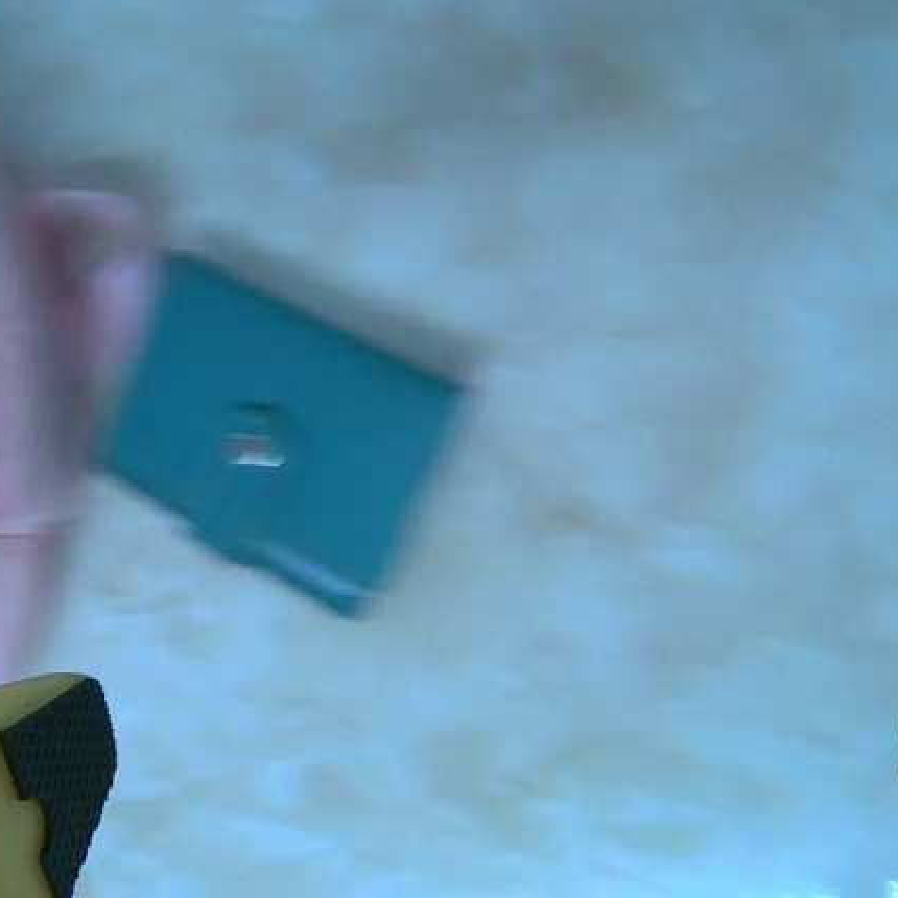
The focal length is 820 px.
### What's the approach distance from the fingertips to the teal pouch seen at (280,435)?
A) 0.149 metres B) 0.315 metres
A

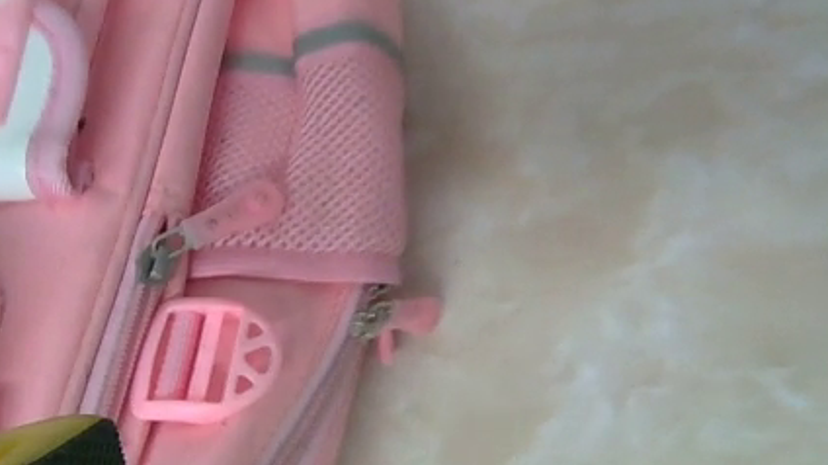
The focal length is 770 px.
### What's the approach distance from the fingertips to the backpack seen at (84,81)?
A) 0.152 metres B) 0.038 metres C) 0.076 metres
A

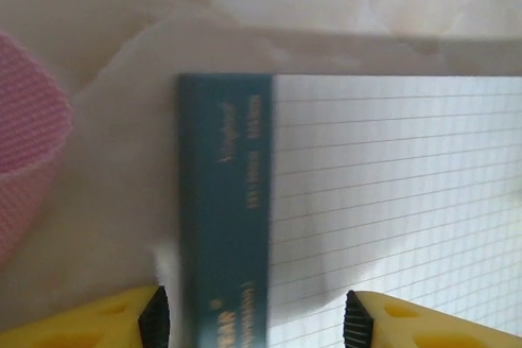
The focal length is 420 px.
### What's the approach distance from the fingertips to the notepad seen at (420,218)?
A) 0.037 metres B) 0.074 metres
A

